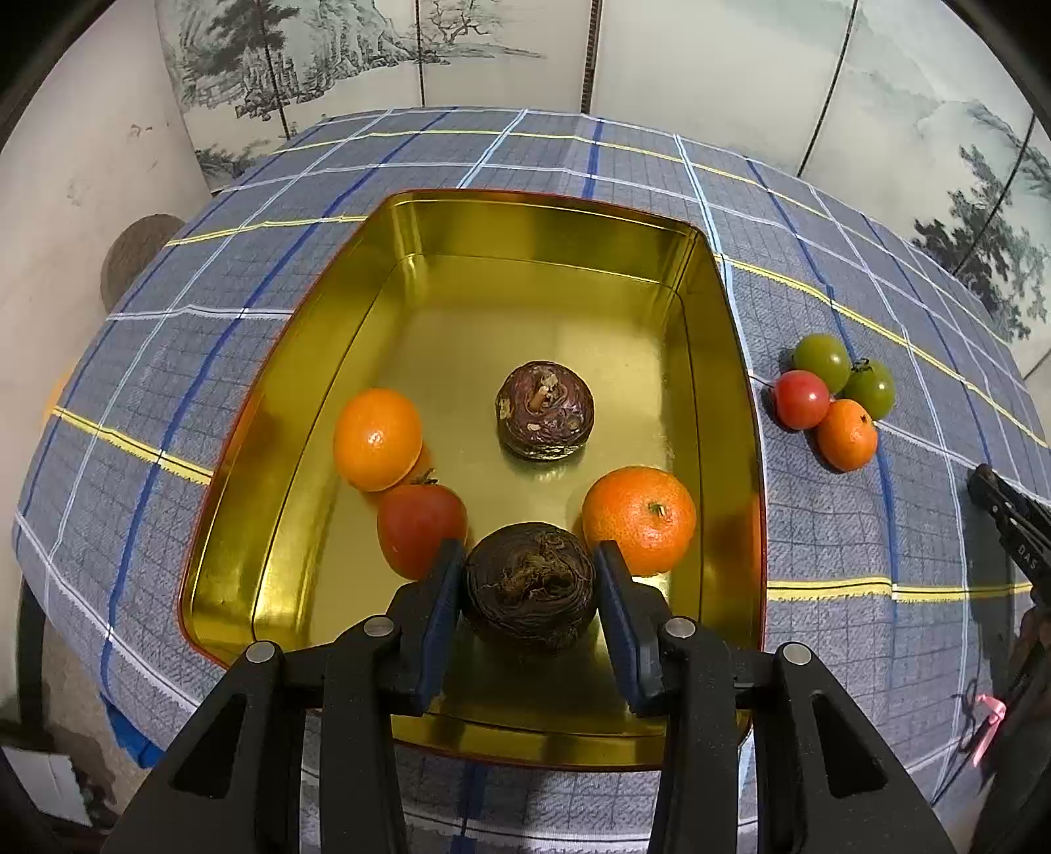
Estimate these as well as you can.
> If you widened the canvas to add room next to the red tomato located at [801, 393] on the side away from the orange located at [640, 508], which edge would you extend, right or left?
right
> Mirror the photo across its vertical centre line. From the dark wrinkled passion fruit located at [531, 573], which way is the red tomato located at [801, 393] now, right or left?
left
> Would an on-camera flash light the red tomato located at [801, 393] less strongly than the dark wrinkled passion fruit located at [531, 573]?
yes
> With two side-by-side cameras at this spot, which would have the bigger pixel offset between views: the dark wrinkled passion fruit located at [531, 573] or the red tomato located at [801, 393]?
the dark wrinkled passion fruit
